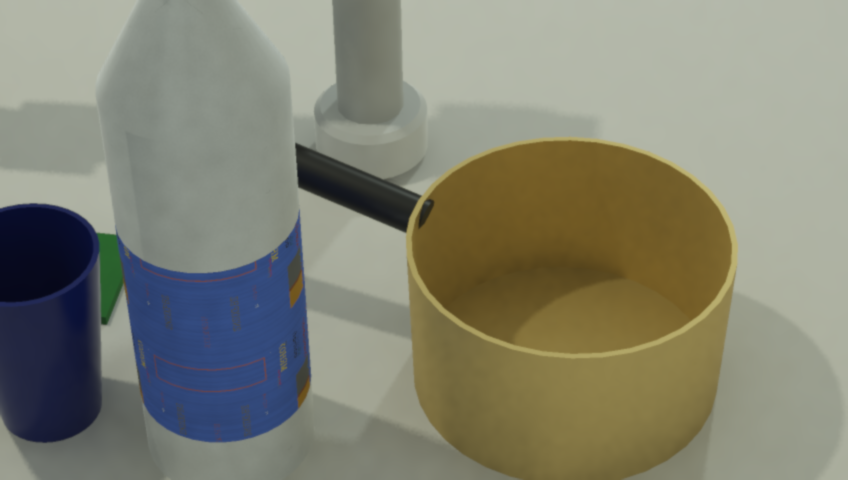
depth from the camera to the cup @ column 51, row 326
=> 100.0 centimeters
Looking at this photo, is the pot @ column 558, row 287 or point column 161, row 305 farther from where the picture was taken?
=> the pot @ column 558, row 287
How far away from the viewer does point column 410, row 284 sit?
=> 103.3 centimeters
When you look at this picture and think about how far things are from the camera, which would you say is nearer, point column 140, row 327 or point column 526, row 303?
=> point column 140, row 327
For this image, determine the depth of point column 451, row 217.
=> 109.7 centimeters
